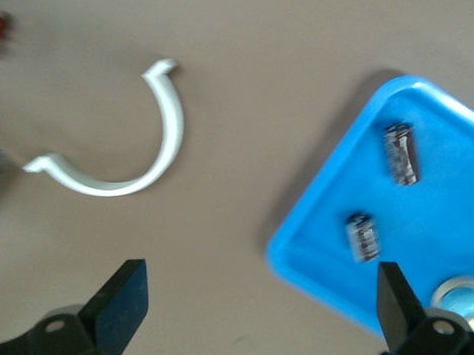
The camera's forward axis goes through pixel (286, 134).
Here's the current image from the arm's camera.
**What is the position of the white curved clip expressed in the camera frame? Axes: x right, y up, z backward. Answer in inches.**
-9.7, -1.5, -16.7

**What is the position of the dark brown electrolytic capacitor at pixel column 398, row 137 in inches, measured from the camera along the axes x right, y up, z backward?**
4.4, -0.1, -15.5

